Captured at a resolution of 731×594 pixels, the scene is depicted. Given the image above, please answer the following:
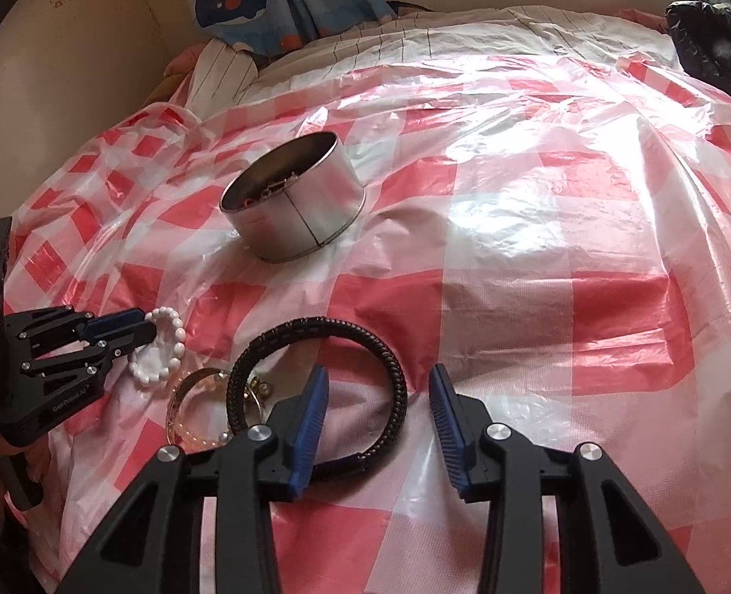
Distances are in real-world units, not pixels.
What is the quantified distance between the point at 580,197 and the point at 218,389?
0.222 meters

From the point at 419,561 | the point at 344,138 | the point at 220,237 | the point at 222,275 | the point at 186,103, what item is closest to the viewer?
the point at 419,561

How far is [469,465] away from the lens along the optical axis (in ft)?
0.223

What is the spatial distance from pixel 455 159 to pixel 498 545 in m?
0.211

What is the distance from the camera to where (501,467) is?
0.209 feet

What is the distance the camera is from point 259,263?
0.211m

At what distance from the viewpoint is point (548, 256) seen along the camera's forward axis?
0.394ft

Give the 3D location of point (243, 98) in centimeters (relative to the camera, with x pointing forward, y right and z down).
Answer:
(59.5, -29.7, -47.0)

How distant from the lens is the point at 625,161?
135 mm

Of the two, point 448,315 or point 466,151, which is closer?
point 448,315

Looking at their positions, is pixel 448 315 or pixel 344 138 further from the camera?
pixel 344 138

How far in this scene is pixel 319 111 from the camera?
0.322 m

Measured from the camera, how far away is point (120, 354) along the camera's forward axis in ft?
0.520

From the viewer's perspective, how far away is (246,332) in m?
0.166

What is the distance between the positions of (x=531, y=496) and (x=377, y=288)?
4.49 inches

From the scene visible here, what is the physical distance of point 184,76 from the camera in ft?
1.887

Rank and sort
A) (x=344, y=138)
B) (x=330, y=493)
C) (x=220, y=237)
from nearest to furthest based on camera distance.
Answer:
(x=330, y=493), (x=220, y=237), (x=344, y=138)

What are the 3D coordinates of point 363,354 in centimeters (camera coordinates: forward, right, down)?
(13.6, -0.1, 2.5)

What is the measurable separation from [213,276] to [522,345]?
201 mm

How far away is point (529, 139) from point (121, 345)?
315mm

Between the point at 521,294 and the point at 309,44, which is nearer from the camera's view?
the point at 521,294

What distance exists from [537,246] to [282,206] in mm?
140

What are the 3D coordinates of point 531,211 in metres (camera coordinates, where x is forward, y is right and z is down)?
(0.139, 0.084, -0.044)
